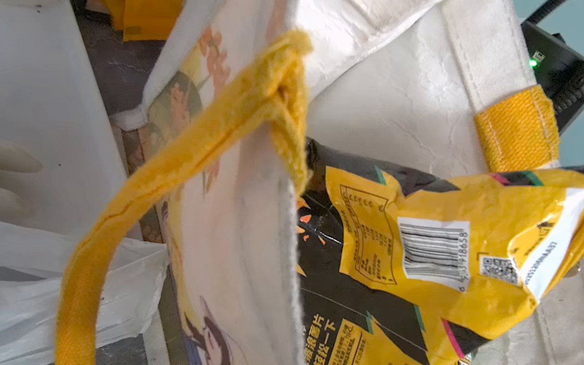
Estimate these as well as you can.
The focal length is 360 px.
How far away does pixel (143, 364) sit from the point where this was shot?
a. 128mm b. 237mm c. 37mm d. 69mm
b
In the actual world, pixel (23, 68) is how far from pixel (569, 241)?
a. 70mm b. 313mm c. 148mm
b
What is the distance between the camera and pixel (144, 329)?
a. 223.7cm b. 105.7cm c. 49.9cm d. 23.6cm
d
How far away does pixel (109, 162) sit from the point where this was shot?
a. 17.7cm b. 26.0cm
b
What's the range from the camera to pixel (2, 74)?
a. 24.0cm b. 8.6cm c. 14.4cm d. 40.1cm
a
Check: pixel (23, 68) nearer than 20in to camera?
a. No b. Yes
b
